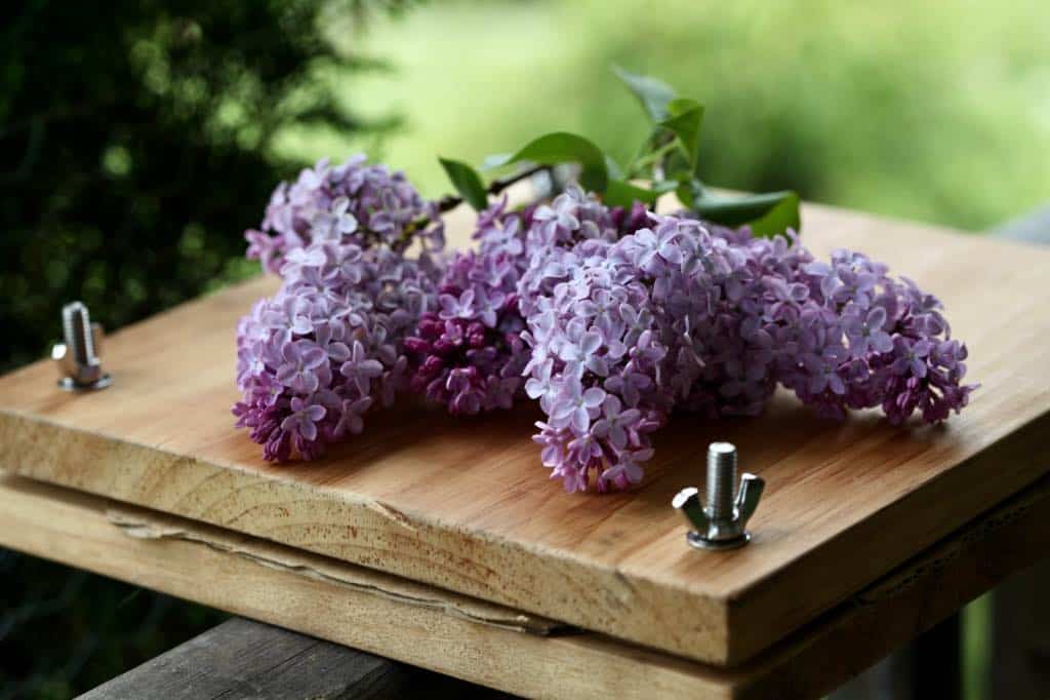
Q1. How wide should I open the fingers to get around the threaded bolt shaft at <720, 479> (mm)? Leave out the unit.
A1. 8

Q2. Would you mind estimating how wide the pale purple lilac flower at <334, 306> is (mm)? Leave out the unit.
A2. 57

Q3. Before I go further, how long is the lilac flower cluster at <565, 320> (mm)? Leave out the unit.
A3. 219

Q4. Length of the straight line joining the lilac flower cluster at <565, 320> and the threaded bolt shaft at <720, 479> (mm)? Leave out the unit.
A4. 72

